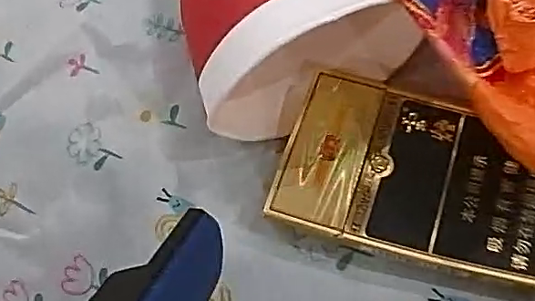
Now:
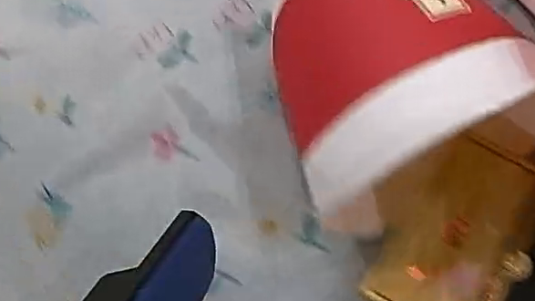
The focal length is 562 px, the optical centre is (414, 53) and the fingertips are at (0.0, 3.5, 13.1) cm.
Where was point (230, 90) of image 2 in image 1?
[126, 23]
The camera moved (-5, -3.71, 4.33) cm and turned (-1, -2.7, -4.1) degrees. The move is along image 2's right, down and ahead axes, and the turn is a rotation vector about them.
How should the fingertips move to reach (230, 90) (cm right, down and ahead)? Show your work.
Same point in image 1: (126, 23)
Lens distortion: too large to triangulate
Estimated depth: about 17.7 cm
Right of the camera: about -6.0 cm
Down from the camera: about 1.2 cm
Offset = (right, down, depth) - fingertips = (-6.0, 1.2, 17.7) - (0.0, 3.5, 13.1) = (-6.0, -2.3, 4.6) cm
Between the fingers? no
